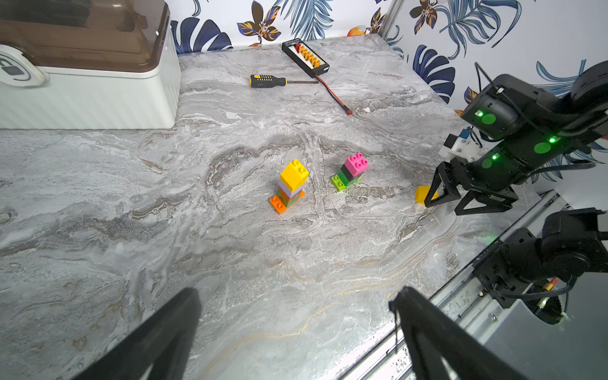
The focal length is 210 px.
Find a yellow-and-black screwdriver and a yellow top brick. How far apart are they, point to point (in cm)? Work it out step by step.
Yellow-and-black screwdriver: at (260, 81), depth ~ 52.5 cm
Yellow top brick: at (294, 176), depth ~ 33.0 cm
Offset across the image ~ 23.9 cm
Depth offset = 52.5 - 33.0 = 19.5 cm
Straight-line distance = sqrt(offset across the image**2 + depth offset**2) = sqrt(23.9**2 + 19.5**2) = 30.8 cm
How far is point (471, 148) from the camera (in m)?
0.387
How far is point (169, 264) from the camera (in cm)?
32.1
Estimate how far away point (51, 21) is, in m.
0.262
